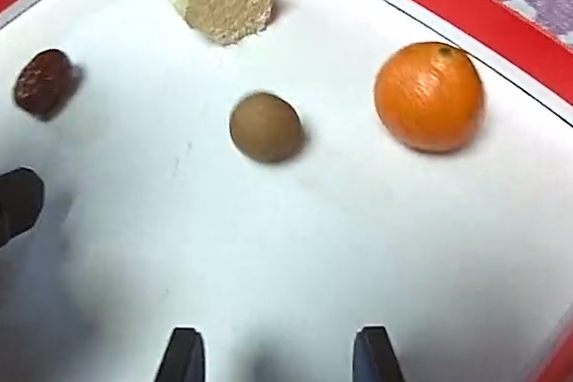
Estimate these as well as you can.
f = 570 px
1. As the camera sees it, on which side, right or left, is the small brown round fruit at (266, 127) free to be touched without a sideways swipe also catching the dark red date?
right
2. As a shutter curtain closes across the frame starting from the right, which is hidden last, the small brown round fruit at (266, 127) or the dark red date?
the dark red date
